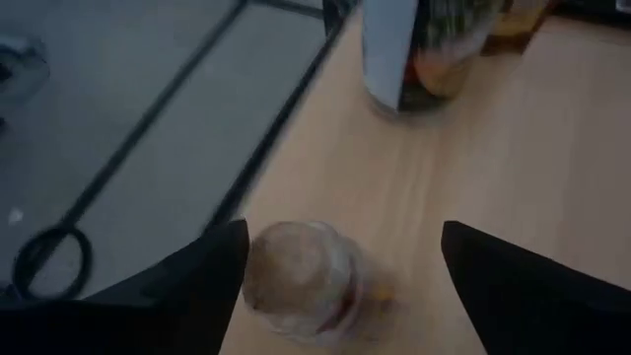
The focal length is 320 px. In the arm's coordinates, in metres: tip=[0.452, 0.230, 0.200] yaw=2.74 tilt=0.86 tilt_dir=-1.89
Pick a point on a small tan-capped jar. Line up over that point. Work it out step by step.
Small tan-capped jar: pixel (301, 286)
Going straight down, the gripper lands at: (347, 236)
Error right in the image ≈ -0.014 m
Error up in the image ≈ -0.017 m
Image right, in the arm's axes = (cos(yaw), sin(yaw)) = (cos(2.74), sin(2.74)) = (-0.920, 0.391)
Image up, in the arm's axes = (-sin(yaw), cos(yaw)) = (-0.391, -0.920)
Move = error right × image right + error up × image up = -0.014 × (-0.920, 0.391) + (-0.017) × (-0.391, -0.920) = (0.020, 0.010) m
Goal = tip + move = (0.452, 0.230) + (0.020, 0.010) = (0.472, 0.240) m
Distance to move = √(0.020² + 0.010²) = 0.022 m
Already lined up (within 0.02 m)? 0.022 ≥ 0.02, so no
